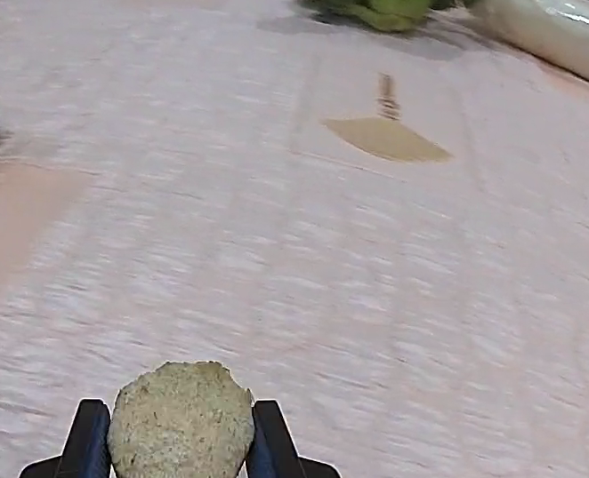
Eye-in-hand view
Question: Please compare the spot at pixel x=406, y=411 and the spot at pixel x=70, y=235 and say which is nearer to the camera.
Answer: The spot at pixel x=406, y=411

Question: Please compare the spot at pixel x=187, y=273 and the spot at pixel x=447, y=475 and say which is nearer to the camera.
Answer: The spot at pixel x=447, y=475

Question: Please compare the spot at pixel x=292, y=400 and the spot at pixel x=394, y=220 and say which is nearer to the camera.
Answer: The spot at pixel x=292, y=400

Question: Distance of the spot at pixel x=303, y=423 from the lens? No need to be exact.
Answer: 179 mm

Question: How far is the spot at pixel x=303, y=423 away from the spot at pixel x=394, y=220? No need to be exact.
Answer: 117 mm

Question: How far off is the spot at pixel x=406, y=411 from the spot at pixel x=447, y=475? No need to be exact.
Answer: 28 mm

